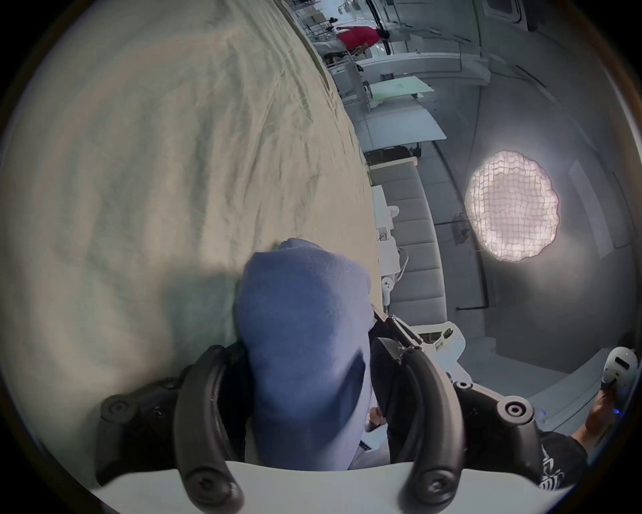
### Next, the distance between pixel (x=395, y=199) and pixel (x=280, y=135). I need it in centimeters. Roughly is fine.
I'd say 119 cm.

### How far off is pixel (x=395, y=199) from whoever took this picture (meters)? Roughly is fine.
Around 1.17 m.

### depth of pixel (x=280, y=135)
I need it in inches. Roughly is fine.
The camera is 6 in from pixel (x=280, y=135).

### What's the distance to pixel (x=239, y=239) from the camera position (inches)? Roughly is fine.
Close to 4 in.

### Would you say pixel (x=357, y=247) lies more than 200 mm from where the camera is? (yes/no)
yes

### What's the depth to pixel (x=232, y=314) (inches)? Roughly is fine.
Estimated at 3 in.

